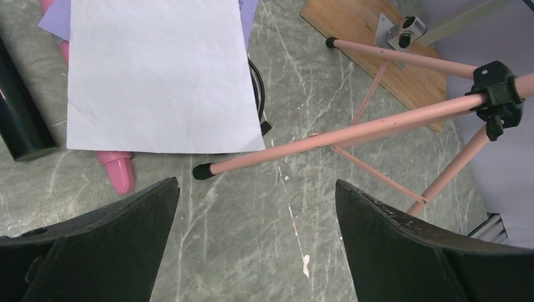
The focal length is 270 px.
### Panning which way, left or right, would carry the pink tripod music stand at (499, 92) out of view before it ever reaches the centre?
left

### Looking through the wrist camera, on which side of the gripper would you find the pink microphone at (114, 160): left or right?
left

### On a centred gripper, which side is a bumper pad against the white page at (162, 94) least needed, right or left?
right

